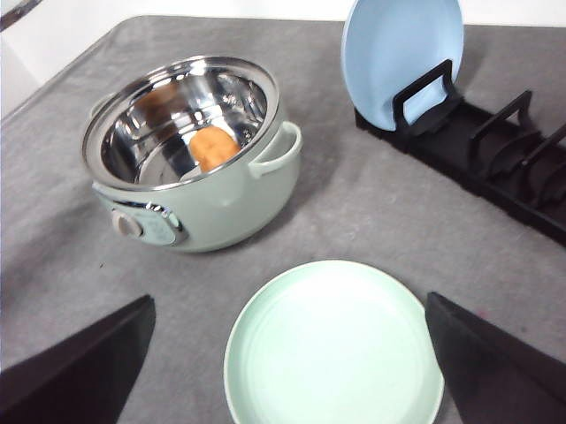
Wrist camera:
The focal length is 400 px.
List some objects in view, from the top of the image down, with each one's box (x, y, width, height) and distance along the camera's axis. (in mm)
- light blue plate: [341, 0, 122, 131]; 516 mm
- black dish rack: [356, 60, 210, 186]; 477 mm
- orange food item: [189, 125, 52, 47]; 475 mm
- light green plate: [224, 261, 219, 163]; 391 mm

